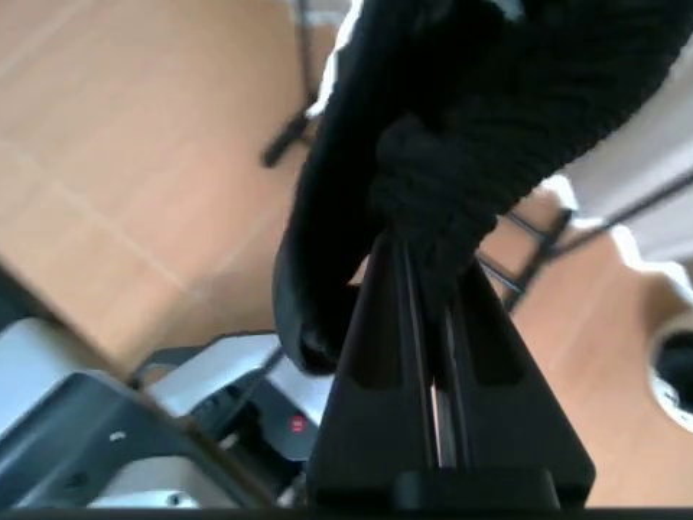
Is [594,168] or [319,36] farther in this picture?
[319,36]

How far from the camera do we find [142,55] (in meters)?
1.406

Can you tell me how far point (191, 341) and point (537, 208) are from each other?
100.2 centimetres

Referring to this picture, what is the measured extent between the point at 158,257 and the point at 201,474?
40.64 inches

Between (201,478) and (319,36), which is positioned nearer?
(201,478)

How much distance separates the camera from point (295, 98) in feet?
4.577

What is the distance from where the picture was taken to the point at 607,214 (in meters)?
1.199

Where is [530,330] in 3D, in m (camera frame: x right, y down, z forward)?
(0.490, 0.186, 1.224)

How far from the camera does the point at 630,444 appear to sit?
115.9 centimetres

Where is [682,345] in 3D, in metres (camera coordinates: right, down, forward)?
(0.722, 0.185, 0.957)

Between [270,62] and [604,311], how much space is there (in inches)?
47.03

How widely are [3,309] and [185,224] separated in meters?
1.005

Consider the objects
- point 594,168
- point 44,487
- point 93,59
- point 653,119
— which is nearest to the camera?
point 44,487

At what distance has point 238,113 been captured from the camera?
1.371m

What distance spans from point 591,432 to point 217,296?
1023 mm

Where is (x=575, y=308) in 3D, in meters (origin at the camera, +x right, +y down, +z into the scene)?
(0.624, 0.132, 1.243)

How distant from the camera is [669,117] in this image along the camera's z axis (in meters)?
0.856

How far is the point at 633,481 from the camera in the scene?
113.8 cm

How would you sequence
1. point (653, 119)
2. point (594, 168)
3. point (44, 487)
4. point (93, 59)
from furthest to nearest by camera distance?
point (93, 59) → point (594, 168) → point (653, 119) → point (44, 487)

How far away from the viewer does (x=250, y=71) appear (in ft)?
4.632

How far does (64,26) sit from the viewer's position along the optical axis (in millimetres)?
1413

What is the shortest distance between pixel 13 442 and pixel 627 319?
1.349m

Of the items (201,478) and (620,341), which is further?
(620,341)
